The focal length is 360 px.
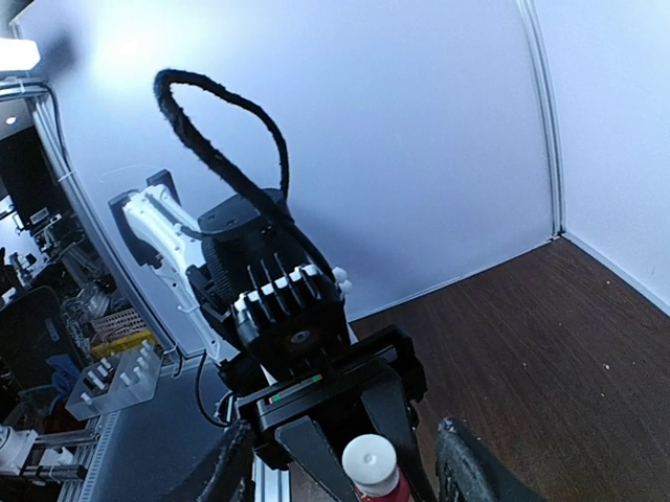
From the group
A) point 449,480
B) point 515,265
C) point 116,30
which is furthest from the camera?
point 515,265

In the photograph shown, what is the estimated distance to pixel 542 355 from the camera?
1.648 feet

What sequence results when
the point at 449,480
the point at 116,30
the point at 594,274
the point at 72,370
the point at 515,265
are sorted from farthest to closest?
the point at 72,370 > the point at 515,265 > the point at 594,274 > the point at 116,30 > the point at 449,480

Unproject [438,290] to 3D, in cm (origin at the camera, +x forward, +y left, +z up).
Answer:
(74.7, -21.3, -9.0)

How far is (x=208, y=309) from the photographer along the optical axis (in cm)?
29.1

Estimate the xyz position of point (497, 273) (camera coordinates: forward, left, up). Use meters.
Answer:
(0.723, -0.345, -0.054)

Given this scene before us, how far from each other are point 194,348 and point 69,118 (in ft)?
2.00

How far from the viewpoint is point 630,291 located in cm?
51.9

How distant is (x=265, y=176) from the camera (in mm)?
657

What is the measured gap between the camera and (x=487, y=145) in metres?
0.69

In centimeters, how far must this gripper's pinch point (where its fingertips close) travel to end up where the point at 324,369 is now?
7.6

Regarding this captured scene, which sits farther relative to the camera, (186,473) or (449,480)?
(186,473)

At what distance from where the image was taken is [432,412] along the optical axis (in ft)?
1.63

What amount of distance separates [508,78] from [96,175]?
34.68 inches

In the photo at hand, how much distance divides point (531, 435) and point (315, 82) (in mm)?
674

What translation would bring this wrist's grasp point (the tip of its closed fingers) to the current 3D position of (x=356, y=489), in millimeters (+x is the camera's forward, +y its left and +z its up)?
(31, -5, -45)

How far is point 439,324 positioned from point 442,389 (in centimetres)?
15.6

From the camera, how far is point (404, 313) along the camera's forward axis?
0.72 metres

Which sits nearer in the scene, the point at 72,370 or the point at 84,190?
the point at 84,190

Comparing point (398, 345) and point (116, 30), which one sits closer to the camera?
point (398, 345)

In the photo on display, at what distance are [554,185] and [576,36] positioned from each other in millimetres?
367

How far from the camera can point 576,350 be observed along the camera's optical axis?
0.48m

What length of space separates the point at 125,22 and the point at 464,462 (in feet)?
2.50

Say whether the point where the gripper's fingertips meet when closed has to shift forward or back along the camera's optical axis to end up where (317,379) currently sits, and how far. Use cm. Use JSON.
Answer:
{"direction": "forward", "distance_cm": 7.5}

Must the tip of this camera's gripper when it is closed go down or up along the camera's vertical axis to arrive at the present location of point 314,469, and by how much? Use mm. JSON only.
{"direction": "down", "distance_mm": 41}

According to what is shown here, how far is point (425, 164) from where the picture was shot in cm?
69.5

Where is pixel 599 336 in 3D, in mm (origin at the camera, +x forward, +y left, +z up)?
(479, -441, -149)
